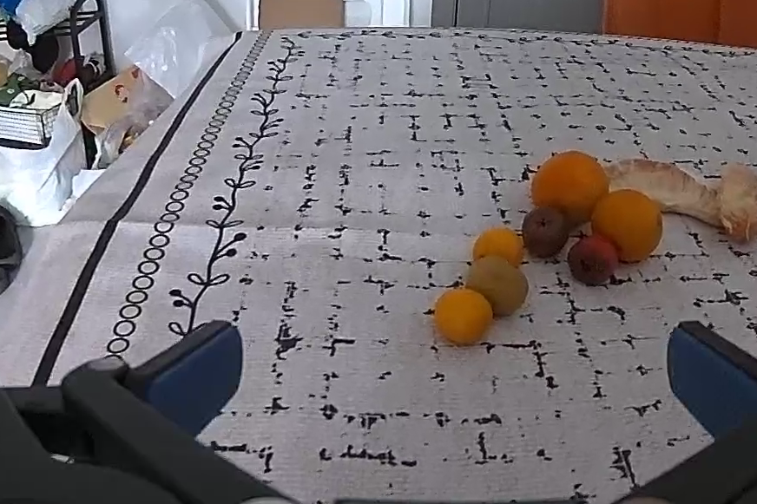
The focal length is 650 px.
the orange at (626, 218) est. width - 1.5 inches
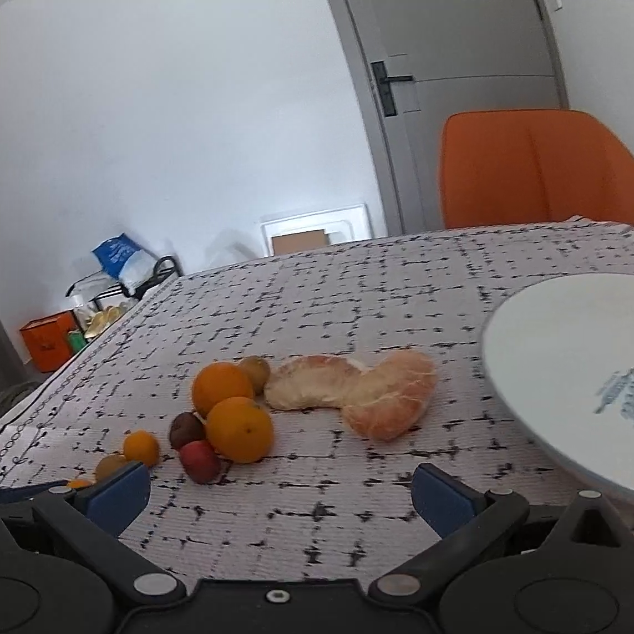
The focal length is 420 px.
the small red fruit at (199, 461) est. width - 0.8 inches
